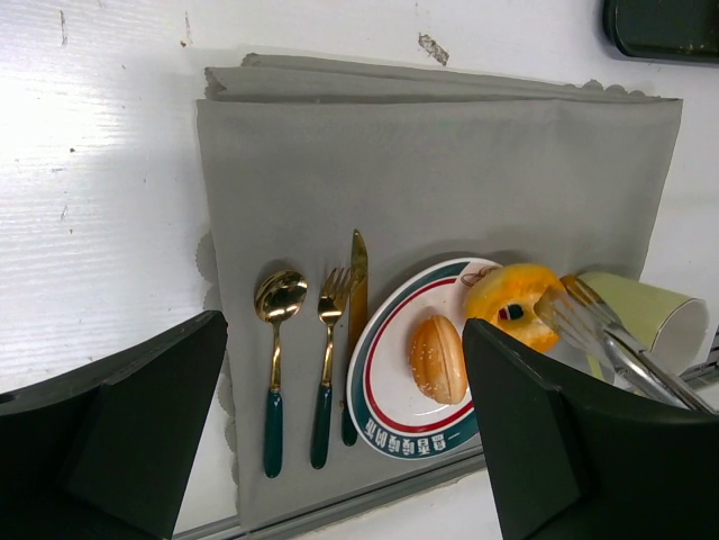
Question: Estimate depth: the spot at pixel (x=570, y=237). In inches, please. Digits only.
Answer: 17.4

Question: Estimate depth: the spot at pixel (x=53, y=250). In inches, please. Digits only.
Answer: 10.2

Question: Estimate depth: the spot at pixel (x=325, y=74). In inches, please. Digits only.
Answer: 11.2

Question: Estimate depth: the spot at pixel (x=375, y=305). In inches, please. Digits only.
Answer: 14.4

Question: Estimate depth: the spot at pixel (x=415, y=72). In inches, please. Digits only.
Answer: 12.7

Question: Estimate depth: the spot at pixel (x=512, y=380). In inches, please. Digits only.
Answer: 4.2

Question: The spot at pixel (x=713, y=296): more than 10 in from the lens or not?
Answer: Yes

